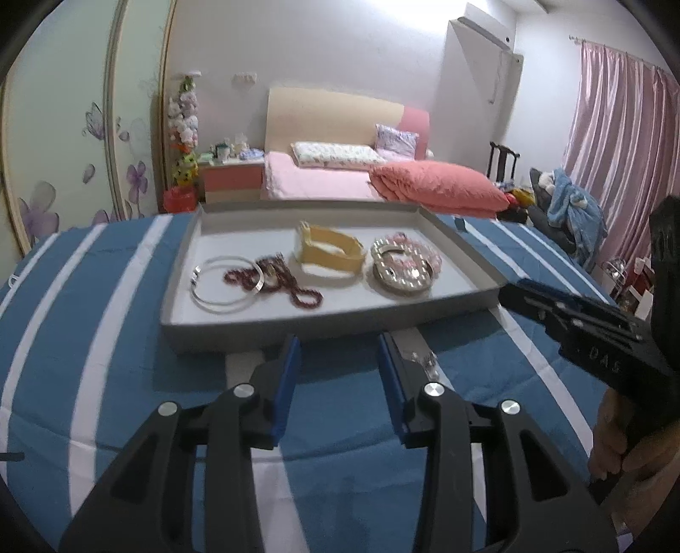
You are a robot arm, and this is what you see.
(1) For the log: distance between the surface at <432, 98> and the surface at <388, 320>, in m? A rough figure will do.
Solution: They're about 2.67 meters apart.
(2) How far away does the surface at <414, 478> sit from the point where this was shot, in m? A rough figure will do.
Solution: 0.12 meters.
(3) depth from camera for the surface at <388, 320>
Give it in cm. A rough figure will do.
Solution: About 20 centimeters from the camera.
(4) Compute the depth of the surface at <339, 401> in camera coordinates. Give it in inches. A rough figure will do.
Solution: About 6 inches.
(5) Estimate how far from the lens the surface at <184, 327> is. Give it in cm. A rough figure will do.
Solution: The camera is 15 centimeters from the surface at <184, 327>.
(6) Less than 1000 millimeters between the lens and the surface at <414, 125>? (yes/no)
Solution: No
